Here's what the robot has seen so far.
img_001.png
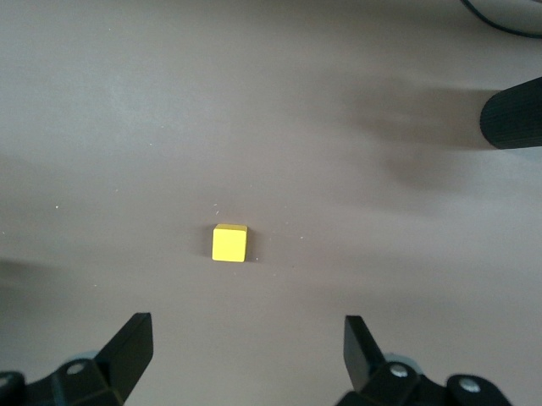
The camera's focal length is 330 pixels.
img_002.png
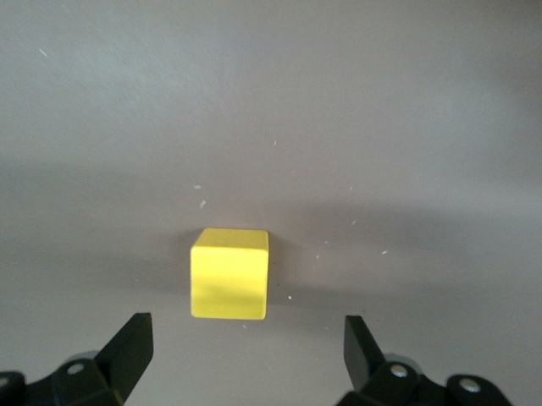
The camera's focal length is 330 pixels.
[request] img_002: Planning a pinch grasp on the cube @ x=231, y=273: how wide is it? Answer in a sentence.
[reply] Width-wise, the cube @ x=231, y=273 comes in at 47 mm.
